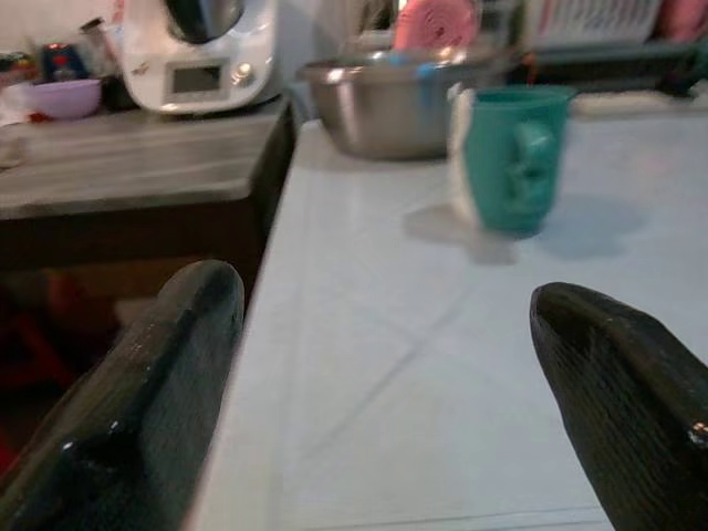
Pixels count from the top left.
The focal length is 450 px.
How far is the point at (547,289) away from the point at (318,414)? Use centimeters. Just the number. 12.9
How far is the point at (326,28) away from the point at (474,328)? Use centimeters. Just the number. 90.3
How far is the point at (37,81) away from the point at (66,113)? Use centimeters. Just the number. 16.6
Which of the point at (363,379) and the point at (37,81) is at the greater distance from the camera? point at (37,81)
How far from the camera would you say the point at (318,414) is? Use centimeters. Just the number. 19.4
